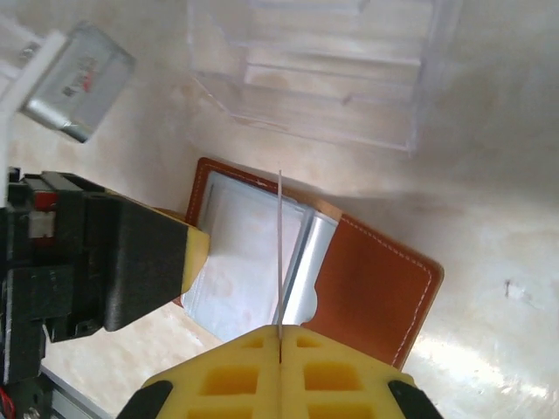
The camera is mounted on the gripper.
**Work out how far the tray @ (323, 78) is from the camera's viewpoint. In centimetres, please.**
Roughly 17.7 cm.

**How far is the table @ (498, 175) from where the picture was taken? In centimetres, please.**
About 14.9 cm.

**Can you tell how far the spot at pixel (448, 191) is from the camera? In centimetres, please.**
That's 15.9 cm.

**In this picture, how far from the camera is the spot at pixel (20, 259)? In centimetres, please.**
11.1 cm from the camera.

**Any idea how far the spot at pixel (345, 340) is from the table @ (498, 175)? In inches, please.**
Straight line: 4.2 in.

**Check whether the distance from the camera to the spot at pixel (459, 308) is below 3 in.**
No

